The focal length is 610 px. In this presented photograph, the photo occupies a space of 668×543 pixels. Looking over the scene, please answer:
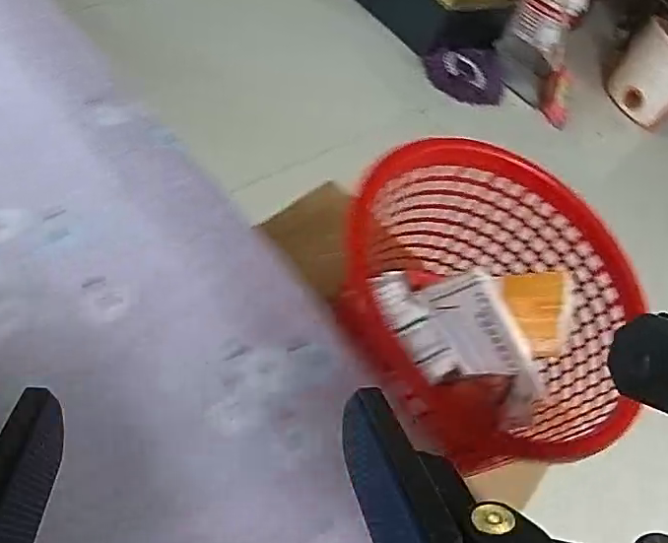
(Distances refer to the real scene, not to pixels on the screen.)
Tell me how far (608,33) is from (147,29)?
2354mm

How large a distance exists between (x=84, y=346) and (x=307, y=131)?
1329 millimetres

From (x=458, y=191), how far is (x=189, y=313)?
20.6cm

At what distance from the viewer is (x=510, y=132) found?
6.048ft

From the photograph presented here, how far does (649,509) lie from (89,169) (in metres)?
1.46

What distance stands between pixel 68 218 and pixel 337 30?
5.694 ft

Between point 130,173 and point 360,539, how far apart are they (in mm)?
216

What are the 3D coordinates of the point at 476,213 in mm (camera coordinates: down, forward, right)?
(-39, 409, 99)

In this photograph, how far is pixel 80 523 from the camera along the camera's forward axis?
0.684 ft

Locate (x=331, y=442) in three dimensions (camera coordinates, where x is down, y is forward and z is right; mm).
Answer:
(74, 258, 1)

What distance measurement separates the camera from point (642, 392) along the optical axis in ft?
0.44

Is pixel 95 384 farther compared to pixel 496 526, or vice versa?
pixel 95 384

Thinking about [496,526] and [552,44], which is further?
[552,44]

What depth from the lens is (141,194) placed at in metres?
0.30

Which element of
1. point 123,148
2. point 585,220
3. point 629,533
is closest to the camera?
point 123,148

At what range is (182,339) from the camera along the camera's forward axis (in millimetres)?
265

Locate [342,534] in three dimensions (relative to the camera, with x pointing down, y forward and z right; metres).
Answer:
(0.109, 0.237, 0.007)

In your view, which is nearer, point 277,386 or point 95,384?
point 95,384

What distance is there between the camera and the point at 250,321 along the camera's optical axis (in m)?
0.28

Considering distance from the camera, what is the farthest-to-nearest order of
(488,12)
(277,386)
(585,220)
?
(488,12), (585,220), (277,386)

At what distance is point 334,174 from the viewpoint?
4.801ft

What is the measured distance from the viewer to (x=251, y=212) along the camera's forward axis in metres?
1.31

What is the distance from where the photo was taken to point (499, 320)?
37.3 cm
